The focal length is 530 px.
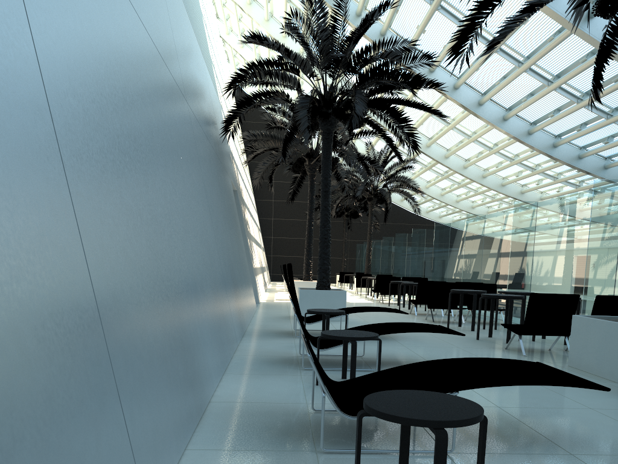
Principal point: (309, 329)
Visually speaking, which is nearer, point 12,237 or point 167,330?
point 12,237

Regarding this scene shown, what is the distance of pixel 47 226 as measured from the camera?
1854mm

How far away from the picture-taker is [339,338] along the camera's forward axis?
481 centimetres

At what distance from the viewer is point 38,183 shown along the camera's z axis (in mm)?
1848

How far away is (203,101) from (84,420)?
8.74 m

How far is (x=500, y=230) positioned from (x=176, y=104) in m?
9.39

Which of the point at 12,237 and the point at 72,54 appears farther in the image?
the point at 72,54

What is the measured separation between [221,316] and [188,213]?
4.66 ft

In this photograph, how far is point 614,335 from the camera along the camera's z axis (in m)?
5.74

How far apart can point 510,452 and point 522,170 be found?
2128 cm

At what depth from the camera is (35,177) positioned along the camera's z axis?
1833mm

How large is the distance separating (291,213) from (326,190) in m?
24.7

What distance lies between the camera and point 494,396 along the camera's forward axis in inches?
193

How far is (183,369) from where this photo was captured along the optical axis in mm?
3578

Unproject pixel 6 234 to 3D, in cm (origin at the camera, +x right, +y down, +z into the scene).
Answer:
(-90, -28, 156)

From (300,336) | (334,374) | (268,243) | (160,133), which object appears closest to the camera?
(160,133)

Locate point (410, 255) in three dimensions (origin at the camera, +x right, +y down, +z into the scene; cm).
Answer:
(419, -305, 2169)

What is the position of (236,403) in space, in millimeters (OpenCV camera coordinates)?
(-598, 602, 4328)

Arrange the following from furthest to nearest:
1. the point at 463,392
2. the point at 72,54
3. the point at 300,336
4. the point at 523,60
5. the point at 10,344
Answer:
the point at 523,60, the point at 300,336, the point at 463,392, the point at 72,54, the point at 10,344

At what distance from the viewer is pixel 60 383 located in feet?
5.65

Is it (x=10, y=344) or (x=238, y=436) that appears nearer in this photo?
(x=10, y=344)

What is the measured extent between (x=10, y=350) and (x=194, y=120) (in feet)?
21.5

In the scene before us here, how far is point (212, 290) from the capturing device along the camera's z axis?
19.1 ft
